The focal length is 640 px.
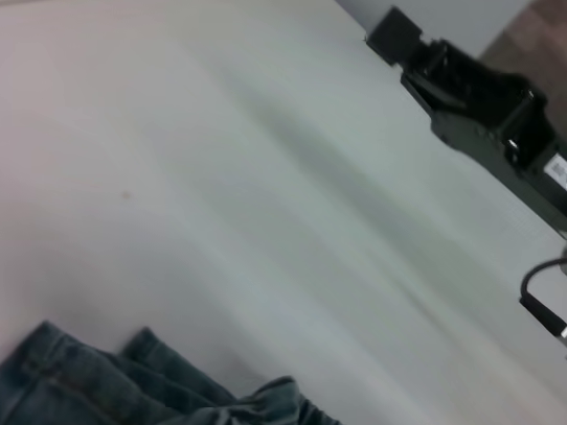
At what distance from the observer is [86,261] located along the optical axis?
296 mm

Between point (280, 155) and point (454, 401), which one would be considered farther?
point (280, 155)

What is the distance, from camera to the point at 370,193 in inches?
18.03

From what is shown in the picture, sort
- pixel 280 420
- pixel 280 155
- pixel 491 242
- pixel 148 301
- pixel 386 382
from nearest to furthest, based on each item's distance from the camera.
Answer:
pixel 280 420
pixel 148 301
pixel 386 382
pixel 280 155
pixel 491 242

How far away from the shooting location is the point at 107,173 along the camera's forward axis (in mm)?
337

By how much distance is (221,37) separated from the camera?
483mm

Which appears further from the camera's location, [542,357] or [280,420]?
[542,357]

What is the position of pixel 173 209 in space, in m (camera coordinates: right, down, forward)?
(-0.060, -0.002, 0.346)

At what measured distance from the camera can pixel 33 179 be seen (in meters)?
0.310

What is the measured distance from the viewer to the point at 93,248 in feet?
0.994

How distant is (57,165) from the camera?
0.323 m

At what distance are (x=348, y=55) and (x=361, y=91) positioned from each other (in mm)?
48

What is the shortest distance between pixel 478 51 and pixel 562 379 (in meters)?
0.320

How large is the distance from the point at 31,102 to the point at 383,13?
1.333 feet

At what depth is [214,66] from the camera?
17.88 inches

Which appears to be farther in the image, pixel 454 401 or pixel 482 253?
pixel 482 253

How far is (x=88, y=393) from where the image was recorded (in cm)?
25.4

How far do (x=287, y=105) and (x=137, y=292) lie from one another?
219mm

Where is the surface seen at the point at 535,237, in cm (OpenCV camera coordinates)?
(21.7, 2.2, 55.0)

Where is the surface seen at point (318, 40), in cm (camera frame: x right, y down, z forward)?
(3.1, -15.2, 56.5)

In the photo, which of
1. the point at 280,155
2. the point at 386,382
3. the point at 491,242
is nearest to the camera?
the point at 386,382

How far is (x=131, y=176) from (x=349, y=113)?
22.6 cm

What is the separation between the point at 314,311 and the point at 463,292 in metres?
0.140
